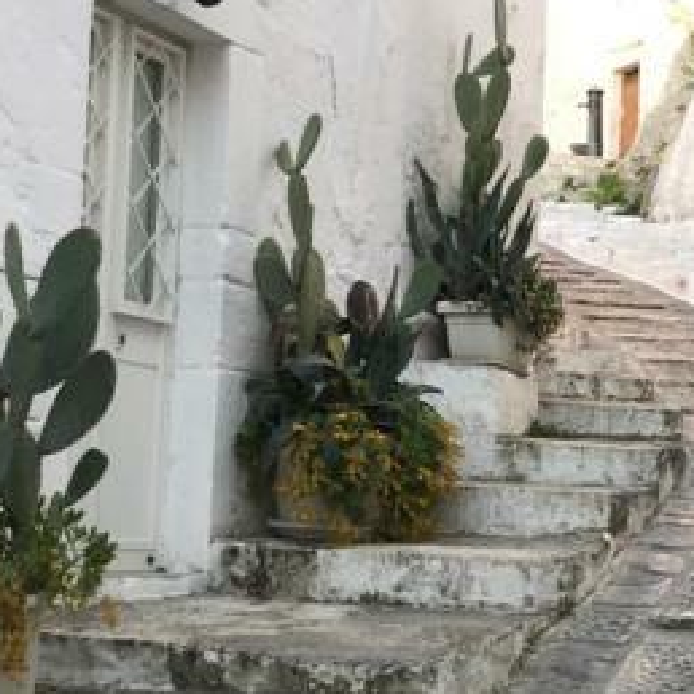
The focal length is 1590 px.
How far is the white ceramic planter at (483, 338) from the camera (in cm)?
681.2
